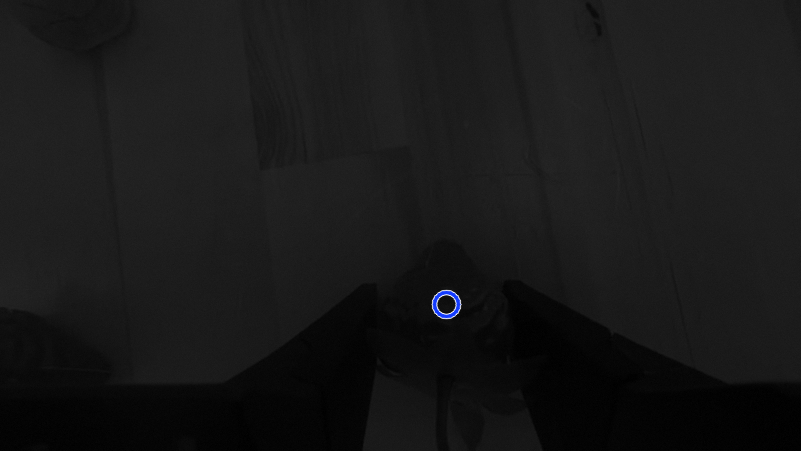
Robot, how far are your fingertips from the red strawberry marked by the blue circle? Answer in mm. 24 millimeters
